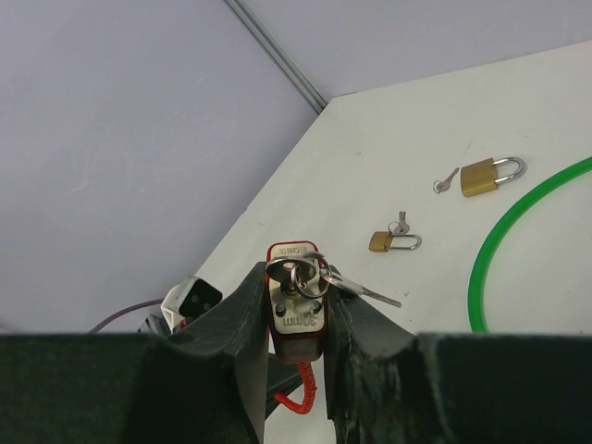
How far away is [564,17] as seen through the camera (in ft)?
1.579

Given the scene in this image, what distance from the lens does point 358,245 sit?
54.3 centimetres

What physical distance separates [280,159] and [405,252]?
614 millimetres

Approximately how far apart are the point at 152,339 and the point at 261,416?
8.1 centimetres

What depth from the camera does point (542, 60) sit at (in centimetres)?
52.2

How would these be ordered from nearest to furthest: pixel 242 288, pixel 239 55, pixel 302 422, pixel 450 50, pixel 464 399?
pixel 464 399 < pixel 242 288 < pixel 302 422 < pixel 450 50 < pixel 239 55

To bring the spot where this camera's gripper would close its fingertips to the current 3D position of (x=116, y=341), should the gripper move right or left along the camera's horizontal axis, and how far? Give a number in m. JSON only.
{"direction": "left", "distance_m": 0.017}

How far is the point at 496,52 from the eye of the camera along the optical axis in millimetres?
581

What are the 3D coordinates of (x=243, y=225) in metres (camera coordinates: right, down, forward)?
(-0.131, -0.002, 0.859)

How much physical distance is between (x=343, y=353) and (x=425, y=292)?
36.5 centimetres

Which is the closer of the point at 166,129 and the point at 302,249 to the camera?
the point at 302,249

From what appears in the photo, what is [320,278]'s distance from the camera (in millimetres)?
117

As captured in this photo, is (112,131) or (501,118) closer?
(501,118)

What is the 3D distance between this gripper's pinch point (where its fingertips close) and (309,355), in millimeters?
38

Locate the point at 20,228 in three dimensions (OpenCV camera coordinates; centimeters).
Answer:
(-57.2, 0.6, 73.4)

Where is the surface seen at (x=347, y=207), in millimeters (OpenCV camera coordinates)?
(82, -32, 622)

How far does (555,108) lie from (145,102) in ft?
2.540

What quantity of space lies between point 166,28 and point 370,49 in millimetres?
458

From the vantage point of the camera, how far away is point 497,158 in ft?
1.530

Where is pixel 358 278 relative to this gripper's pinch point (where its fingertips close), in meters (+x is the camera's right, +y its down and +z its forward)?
(0.082, 0.054, 0.350)

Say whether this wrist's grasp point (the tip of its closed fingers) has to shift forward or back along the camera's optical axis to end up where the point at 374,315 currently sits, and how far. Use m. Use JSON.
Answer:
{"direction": "back", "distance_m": 0.060}

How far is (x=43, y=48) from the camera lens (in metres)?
0.705

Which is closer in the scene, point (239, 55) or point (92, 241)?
point (92, 241)

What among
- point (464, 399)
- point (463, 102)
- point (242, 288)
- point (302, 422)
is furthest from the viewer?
point (463, 102)

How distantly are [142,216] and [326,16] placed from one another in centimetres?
60.1

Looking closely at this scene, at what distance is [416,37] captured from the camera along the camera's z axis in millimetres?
649

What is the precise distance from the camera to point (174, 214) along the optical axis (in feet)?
2.916
